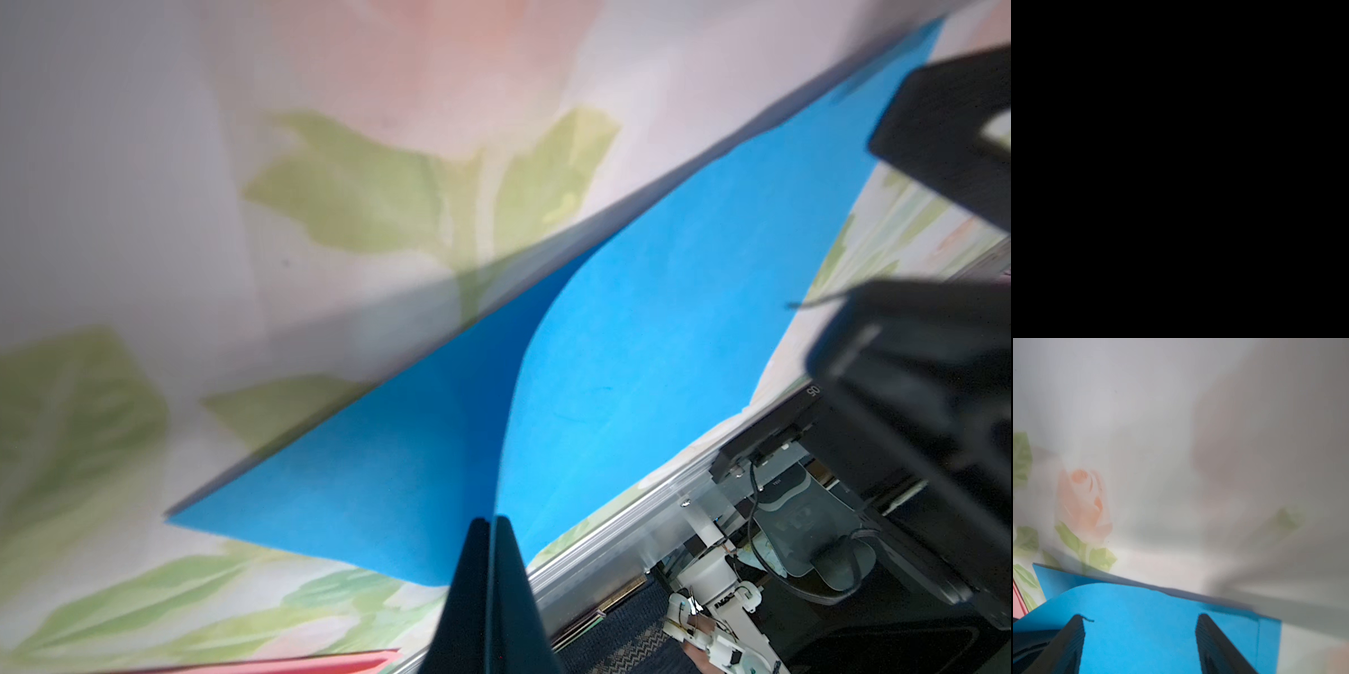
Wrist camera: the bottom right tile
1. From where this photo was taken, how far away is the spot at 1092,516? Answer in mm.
About 110 millimeters.
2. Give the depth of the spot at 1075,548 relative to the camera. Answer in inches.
About 4.9 inches.
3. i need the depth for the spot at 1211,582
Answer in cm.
About 10.3 centimeters.
